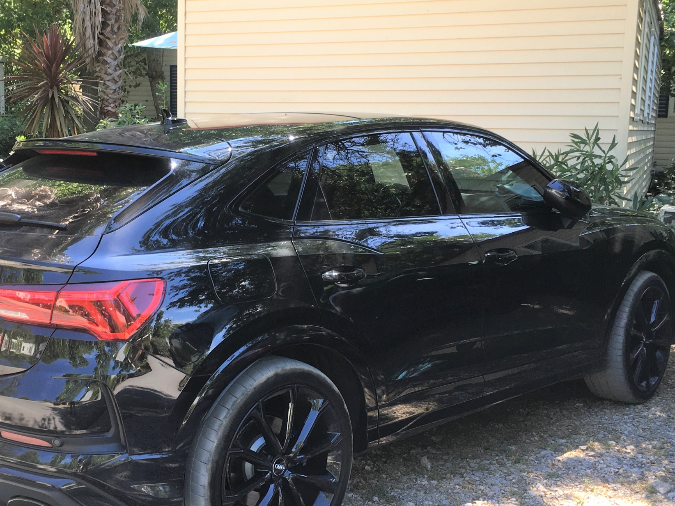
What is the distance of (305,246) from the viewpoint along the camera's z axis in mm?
2933

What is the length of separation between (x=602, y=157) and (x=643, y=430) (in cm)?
351

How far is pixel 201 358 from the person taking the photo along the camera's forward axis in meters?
2.52

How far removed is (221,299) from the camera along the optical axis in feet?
8.55

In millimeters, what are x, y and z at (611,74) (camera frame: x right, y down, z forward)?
(2741, -1804, 8327)

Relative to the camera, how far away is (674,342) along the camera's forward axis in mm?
5001

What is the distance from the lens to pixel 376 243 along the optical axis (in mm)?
3193

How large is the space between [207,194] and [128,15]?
11.9m

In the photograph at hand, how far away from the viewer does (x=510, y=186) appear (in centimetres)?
403

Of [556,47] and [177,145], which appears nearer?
[177,145]

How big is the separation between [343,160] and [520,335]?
1.23 m

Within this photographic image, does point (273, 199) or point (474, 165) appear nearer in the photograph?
point (273, 199)

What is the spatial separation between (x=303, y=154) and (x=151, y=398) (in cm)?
118

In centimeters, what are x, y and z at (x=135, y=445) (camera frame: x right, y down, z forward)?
(-63, 60, 244)

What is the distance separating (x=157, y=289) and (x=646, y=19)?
9022 mm

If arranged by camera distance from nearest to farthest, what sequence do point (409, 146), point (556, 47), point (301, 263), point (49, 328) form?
point (49, 328)
point (301, 263)
point (409, 146)
point (556, 47)

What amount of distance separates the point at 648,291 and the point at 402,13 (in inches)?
212

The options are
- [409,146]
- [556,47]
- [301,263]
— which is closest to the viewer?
[301,263]

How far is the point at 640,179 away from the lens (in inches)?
467

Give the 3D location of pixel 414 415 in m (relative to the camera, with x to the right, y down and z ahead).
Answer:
(0.32, 0.68, 3.38)

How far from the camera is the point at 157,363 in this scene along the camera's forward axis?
2.43 m

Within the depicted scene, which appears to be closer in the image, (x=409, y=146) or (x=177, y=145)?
(x=177, y=145)

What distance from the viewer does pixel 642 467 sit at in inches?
158
